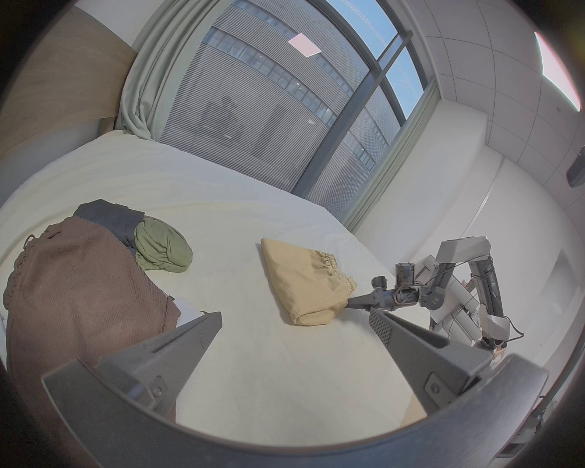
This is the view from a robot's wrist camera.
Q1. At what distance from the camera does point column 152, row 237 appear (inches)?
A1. 9 in

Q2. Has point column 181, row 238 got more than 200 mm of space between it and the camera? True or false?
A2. true

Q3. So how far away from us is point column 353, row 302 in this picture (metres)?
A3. 0.38 m

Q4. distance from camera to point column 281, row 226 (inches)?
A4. 27 in

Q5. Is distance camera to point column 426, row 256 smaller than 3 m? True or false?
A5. true

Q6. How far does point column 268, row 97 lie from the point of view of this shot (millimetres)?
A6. 950 mm

